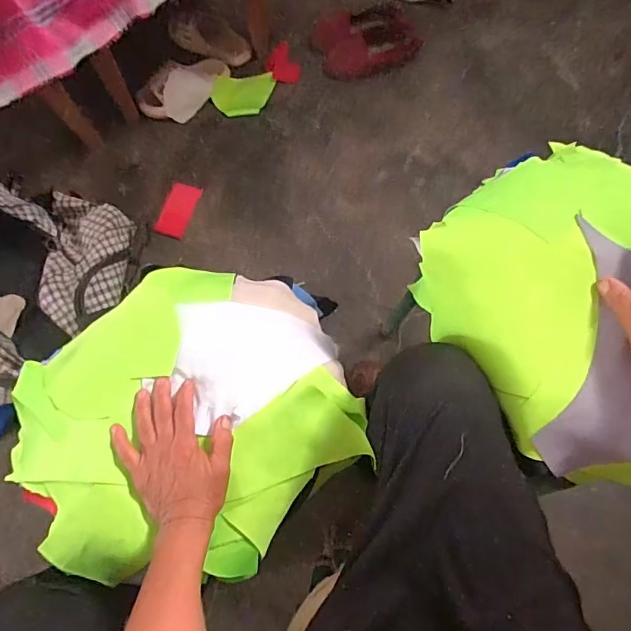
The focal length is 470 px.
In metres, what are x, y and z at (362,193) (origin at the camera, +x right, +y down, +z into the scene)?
(0.100, -0.262, 1.011)

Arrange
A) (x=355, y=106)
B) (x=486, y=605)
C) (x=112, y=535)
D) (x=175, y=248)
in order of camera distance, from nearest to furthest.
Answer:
(x=486, y=605)
(x=112, y=535)
(x=175, y=248)
(x=355, y=106)

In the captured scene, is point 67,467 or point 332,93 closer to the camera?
point 67,467

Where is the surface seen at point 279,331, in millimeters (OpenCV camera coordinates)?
(-44, 19, 583)

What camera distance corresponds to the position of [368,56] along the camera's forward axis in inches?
43.75

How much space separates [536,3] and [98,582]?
4.669 feet

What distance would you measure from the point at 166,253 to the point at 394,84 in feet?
2.14

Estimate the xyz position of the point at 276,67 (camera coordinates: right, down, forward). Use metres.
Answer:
(-0.092, -0.591, 1.123)

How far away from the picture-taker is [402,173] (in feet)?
3.38

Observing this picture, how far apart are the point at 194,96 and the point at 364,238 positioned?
519 millimetres

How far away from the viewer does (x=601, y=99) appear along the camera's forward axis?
3.534 ft

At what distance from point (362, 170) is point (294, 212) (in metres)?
0.18

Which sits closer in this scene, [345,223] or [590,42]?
[345,223]

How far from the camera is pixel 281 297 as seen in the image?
62.5 centimetres

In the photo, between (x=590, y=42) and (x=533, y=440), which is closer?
(x=533, y=440)

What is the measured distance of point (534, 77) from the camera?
1.10 meters

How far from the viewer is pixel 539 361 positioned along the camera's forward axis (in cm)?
42.4

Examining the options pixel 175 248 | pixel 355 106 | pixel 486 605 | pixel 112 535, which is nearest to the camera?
pixel 486 605

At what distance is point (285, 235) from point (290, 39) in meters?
0.50

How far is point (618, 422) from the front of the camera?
1.375 feet

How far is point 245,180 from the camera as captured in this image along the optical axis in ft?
3.43

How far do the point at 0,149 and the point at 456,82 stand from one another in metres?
1.00

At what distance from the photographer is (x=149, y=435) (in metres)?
0.51
